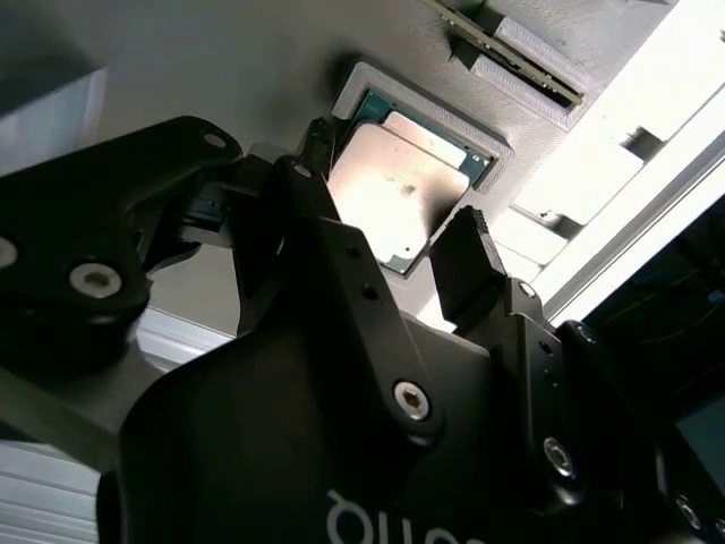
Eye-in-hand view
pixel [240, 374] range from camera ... 6.7 centimetres
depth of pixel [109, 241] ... 6.9 centimetres
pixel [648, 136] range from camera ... 16.0 centimetres
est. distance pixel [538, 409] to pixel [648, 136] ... 12.9 centimetres
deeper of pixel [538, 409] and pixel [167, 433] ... pixel [538, 409]
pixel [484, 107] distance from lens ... 14.6 centimetres
